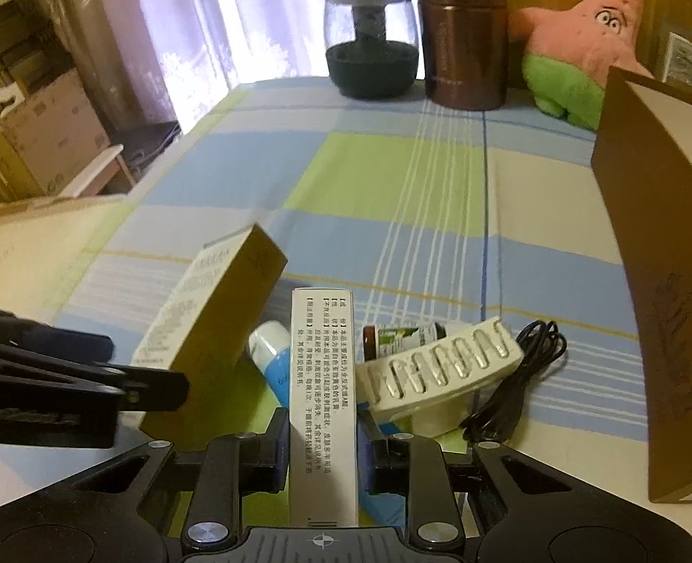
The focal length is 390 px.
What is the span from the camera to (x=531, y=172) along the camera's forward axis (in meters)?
0.35

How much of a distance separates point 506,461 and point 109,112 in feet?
7.35

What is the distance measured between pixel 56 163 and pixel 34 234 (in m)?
0.39

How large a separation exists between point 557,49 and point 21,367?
0.53m

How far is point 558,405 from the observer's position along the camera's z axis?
19.9 cm

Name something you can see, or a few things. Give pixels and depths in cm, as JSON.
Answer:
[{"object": "narrow white carton", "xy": [324, 408], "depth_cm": 12.8}]

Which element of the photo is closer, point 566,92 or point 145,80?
point 566,92

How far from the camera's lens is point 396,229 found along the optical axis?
31.0 centimetres

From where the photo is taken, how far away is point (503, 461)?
79 mm

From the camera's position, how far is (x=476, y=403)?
0.19m

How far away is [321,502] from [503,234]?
0.25 metres

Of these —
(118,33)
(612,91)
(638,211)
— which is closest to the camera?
(638,211)

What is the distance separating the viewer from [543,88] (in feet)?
1.32

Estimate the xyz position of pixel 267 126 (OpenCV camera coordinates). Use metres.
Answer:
(-0.095, -0.195, 0.459)

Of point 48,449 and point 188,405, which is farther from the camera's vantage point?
point 48,449

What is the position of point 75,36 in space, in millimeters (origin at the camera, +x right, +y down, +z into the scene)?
(-1284, -1269, 1310)

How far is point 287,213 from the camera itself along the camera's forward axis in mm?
336

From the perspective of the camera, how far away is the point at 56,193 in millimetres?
1173
